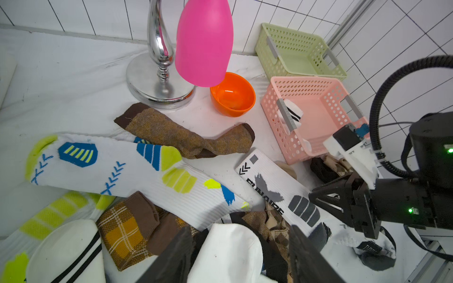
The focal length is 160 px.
<question>how much further does the gripper need to advance to be level with the white sock seen at <203, 200>
Measure in inches.</question>
<answer>6 inches</answer>
<question>How far sideways must you move the gripper to be aligned with the white sock seen at <203, 200>, in inches?</question>
<answer>left: 2 inches</answer>
